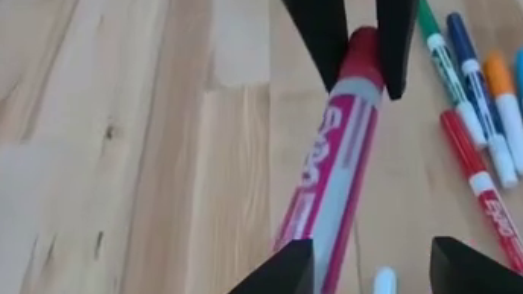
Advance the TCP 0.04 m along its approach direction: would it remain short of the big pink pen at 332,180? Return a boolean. false
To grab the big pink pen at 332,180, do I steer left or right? left
